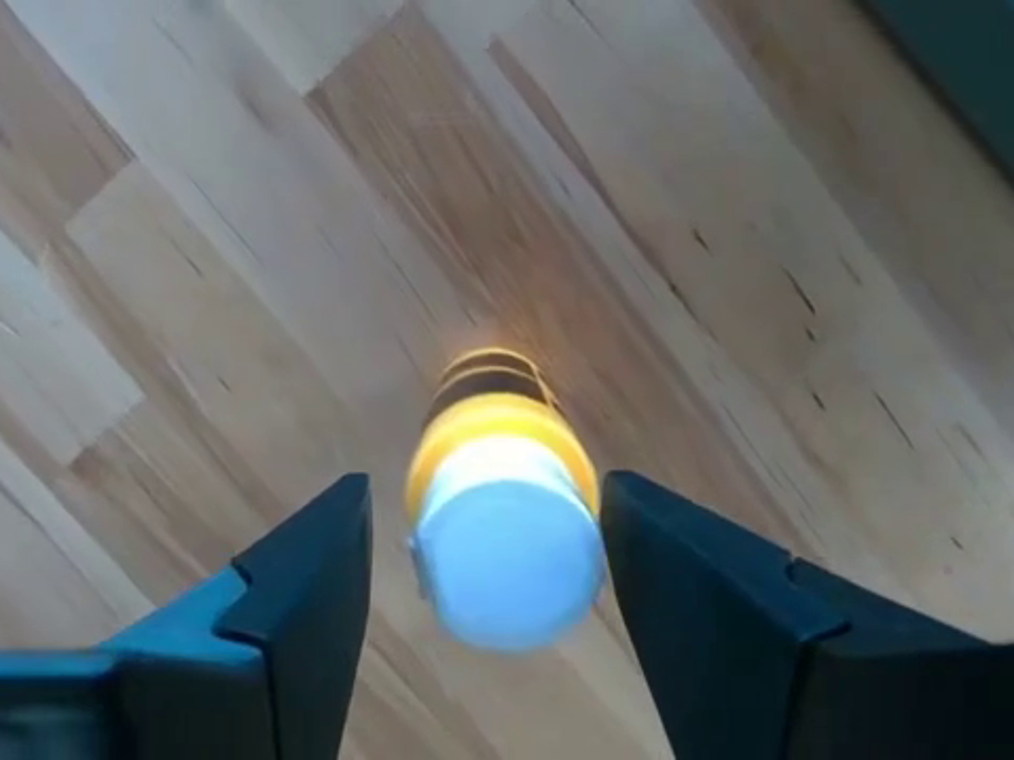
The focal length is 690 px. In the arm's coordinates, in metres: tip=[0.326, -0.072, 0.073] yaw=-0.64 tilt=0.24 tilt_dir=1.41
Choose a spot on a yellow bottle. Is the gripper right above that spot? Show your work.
Yellow bottle: pixel (502, 507)
Going straight down, the gripper lands at: (502, 495)
Error right in the image ≈ 0.001 m
Error up in the image ≈ 0.004 m
Image right, in the arm's axes = (cos(yaw), sin(yaw)) = (cos(-0.64), sin(-0.64)) = (0.802, -0.597)
Image up, in the arm's axes = (-sin(yaw), cos(yaw)) = (0.597, 0.802)
Move = error right × image right + error up × image up = 0.001 × (0.802, -0.597) + 0.004 × (0.597, 0.802) = (0.003, 0.003) m
New position = tip + move = (0.326, -0.072) + (0.003, 0.003) = (0.329, -0.069) m
Distance to move = √(0.003² + 0.003²) = 0.004 m
Lined up (within 0.02 m)? 0.004 < 0.02, so yes
